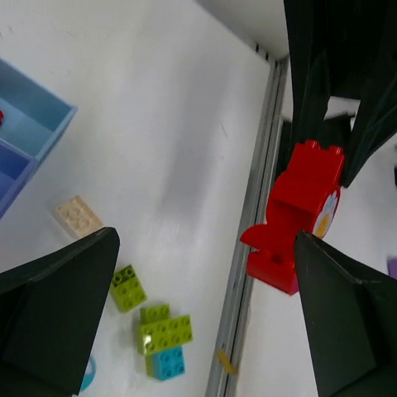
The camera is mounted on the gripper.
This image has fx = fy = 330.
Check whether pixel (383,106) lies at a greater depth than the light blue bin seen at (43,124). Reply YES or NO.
NO.
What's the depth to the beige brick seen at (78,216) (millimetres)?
I'd estimate 370 millimetres.
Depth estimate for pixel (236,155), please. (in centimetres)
I'd estimate 56.0 centimetres.
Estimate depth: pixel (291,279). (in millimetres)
I'd say 195 millimetres.
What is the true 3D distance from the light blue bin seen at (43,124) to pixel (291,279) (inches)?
Straight line: 13.2 inches.
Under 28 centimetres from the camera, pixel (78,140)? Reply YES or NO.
NO.
